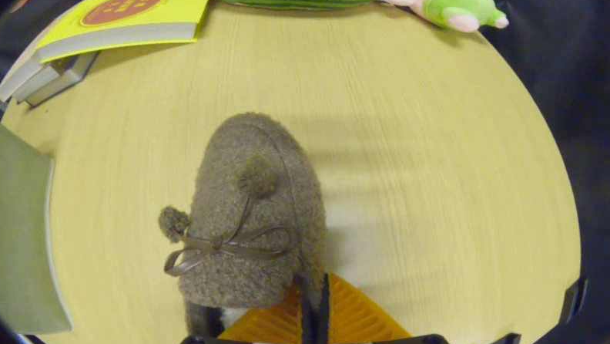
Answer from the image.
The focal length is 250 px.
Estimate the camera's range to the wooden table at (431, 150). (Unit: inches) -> 8.3 inches
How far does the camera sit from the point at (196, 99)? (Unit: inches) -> 9.1 inches
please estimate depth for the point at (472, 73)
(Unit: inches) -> 10.2 inches
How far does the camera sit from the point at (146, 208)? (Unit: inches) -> 7.4 inches
